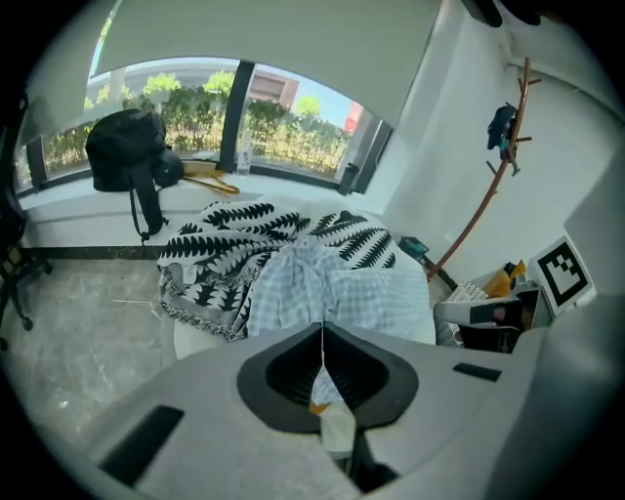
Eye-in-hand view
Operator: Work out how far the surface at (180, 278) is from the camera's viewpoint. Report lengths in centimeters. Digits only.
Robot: 24.5
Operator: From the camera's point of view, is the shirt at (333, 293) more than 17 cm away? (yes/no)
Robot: yes
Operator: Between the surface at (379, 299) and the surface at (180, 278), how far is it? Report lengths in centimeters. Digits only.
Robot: 44.4
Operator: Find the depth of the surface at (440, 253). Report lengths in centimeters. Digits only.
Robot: 130.1
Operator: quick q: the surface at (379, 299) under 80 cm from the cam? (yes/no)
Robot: yes
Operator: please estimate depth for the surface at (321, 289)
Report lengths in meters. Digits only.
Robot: 0.299
